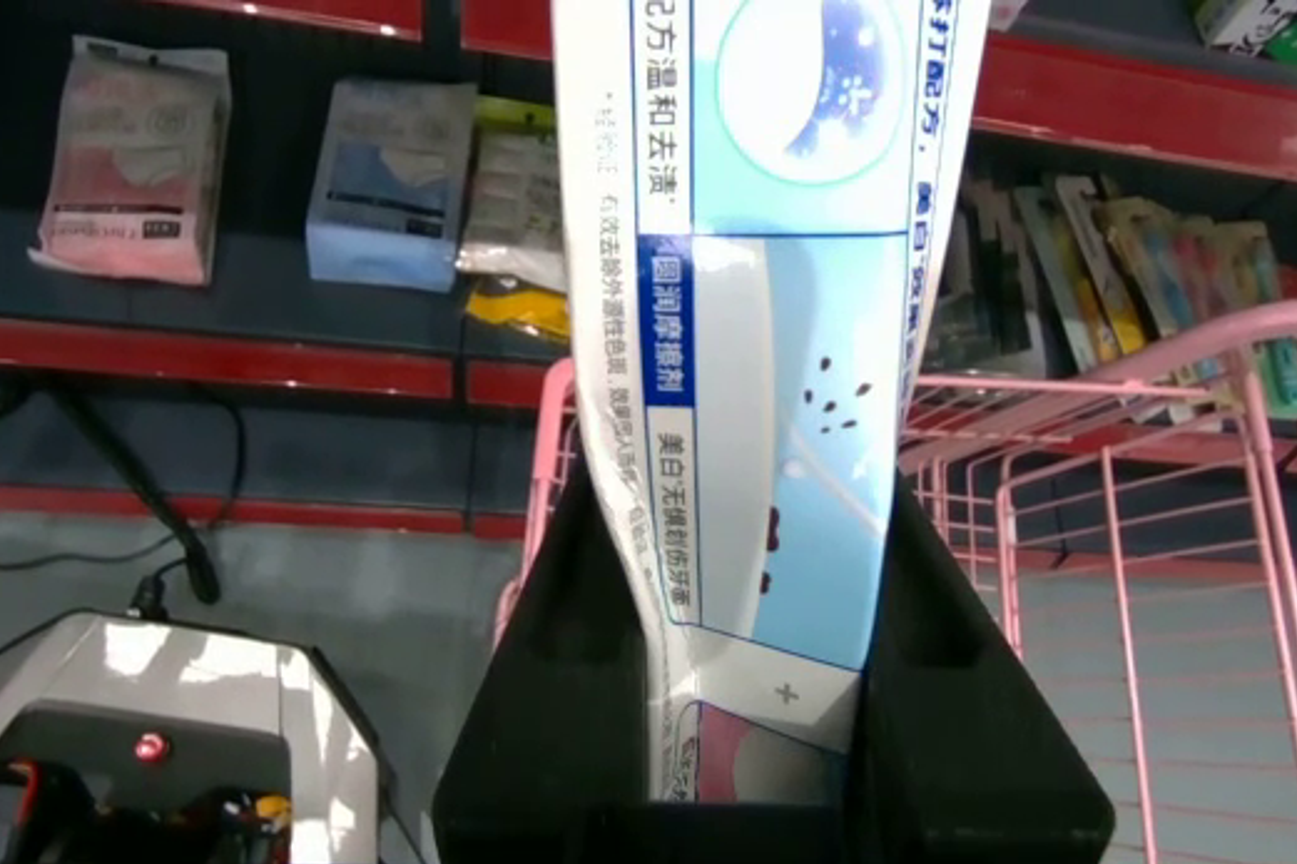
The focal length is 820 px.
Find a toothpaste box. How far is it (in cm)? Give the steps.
Pixel: (397, 140)
Endpoints: (316, 175), (460, 189)
Size in pixels = sqrt((460 - 316)^2 + (189 - 175)^2) = 145 px
True size ≈ 10.9 cm
Depth = focal length * true size / size in pixels = 820 * 10.9 / 145 = 61.6 cm
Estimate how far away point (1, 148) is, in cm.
63.8
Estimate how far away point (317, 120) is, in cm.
69.1
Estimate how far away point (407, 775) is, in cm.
105.3
